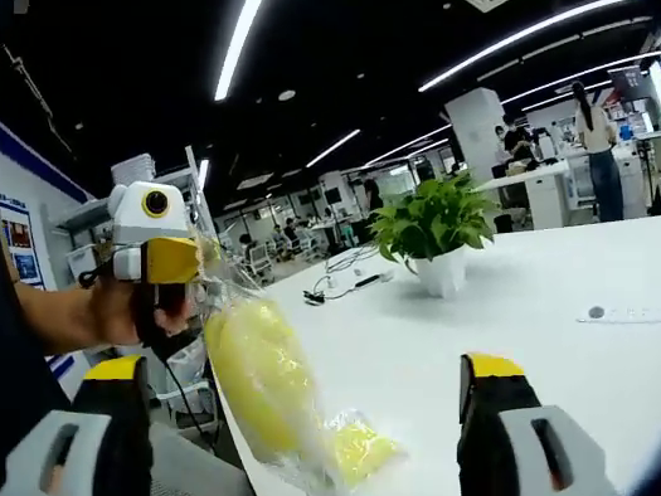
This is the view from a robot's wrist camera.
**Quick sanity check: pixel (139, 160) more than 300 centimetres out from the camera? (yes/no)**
no

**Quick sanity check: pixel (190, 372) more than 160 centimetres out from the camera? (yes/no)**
no

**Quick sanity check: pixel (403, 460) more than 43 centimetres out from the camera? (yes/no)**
no

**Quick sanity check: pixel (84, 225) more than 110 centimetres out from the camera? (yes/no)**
yes

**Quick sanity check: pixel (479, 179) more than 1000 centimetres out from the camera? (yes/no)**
no

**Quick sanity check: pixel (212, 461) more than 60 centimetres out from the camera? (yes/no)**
no

